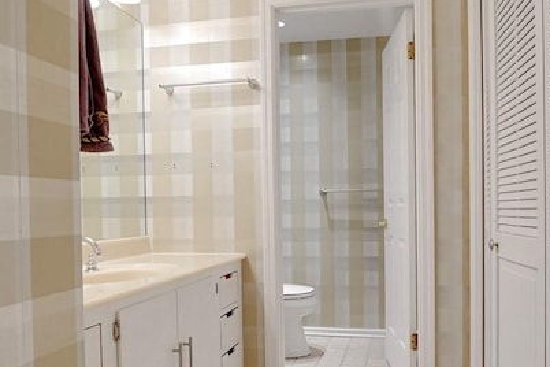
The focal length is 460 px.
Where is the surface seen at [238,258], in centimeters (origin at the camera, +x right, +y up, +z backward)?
(-18, -39, -239)

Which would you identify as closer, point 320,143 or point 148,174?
point 148,174

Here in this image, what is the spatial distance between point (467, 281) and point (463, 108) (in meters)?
0.84

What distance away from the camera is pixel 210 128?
2572 mm

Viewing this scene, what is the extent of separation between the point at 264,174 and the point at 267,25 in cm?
77

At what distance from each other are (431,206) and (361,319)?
1.76 metres

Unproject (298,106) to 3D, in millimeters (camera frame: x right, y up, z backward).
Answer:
(211, 630, -3890)

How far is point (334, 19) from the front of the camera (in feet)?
11.1

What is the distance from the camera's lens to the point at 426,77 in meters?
2.23

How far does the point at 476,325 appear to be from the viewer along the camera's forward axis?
6.67 feet

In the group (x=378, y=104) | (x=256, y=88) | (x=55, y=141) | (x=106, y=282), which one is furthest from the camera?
(x=378, y=104)

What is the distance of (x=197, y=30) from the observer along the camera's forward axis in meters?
2.62

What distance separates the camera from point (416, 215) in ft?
7.52

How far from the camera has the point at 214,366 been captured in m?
2.06

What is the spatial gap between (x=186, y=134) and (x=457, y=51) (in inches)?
57.7

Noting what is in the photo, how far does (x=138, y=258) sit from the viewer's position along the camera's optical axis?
246cm

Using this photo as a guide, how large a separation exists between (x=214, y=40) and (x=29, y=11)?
2.28 m

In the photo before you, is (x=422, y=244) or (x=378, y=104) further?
(x=378, y=104)

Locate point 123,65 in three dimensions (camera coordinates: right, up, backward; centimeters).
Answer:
(-76, 60, -254)

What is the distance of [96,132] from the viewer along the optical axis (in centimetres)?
203

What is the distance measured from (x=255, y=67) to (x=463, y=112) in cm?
109

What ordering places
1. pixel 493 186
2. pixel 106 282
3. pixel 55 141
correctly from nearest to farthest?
pixel 55 141, pixel 493 186, pixel 106 282
